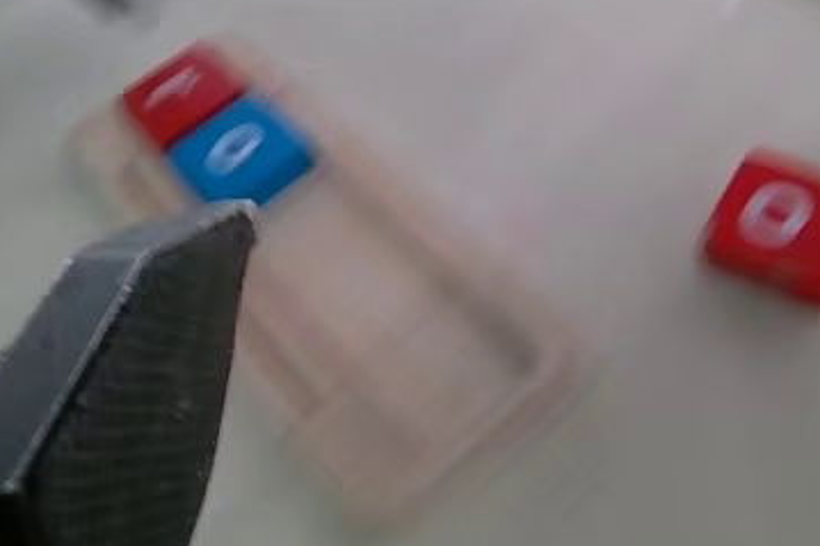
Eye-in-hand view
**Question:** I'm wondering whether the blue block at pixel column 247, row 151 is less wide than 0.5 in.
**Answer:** no

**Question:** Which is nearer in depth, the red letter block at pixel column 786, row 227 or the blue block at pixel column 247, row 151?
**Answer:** red letter block

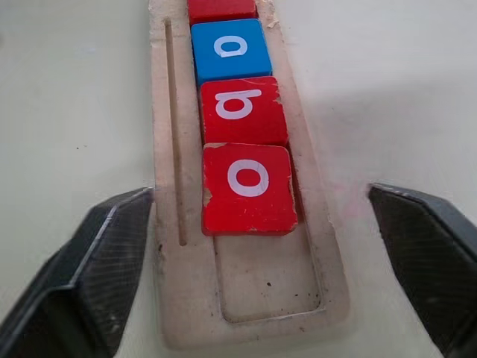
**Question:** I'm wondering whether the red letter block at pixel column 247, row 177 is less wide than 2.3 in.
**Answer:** yes

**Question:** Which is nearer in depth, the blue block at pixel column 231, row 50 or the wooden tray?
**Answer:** wooden tray

